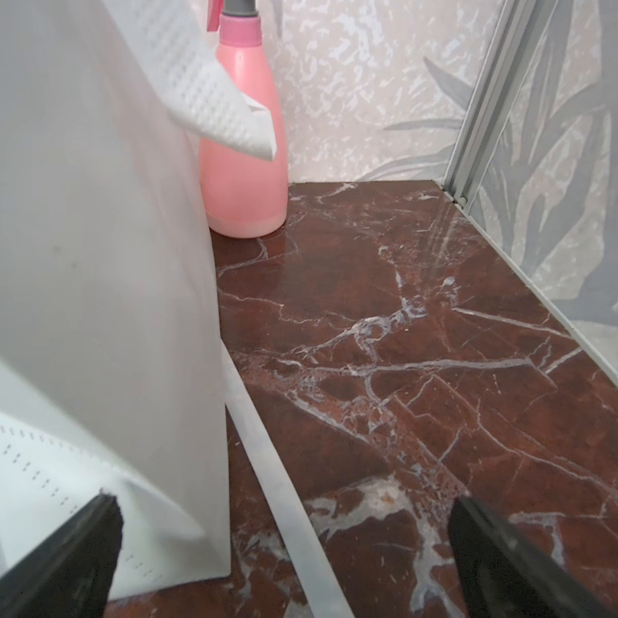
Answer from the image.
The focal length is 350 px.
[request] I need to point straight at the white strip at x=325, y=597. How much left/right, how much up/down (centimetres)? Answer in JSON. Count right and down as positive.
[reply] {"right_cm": 1.6, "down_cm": 7.9}
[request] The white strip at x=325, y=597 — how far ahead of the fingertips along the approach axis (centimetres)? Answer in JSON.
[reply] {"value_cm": 1.9}
